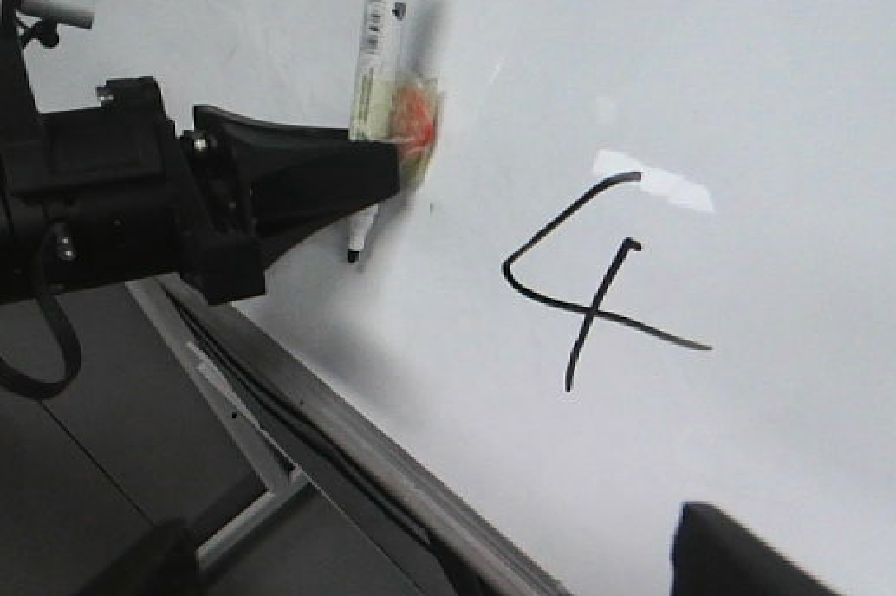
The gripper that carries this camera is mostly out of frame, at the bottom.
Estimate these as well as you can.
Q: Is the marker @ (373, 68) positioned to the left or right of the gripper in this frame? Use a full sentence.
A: The side of the gripper that the marker @ (373, 68) is on is the left.
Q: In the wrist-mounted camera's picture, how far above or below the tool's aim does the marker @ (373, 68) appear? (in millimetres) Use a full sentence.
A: In the eye-in-hand camera, the up/down gap between the gripper's aim and the marker @ (373, 68) is 55 millimeters up.
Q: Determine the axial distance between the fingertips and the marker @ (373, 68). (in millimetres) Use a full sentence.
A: Moving straight along its axis, the tool tip reaches the level of the marker @ (373, 68) after 250 millimeters.
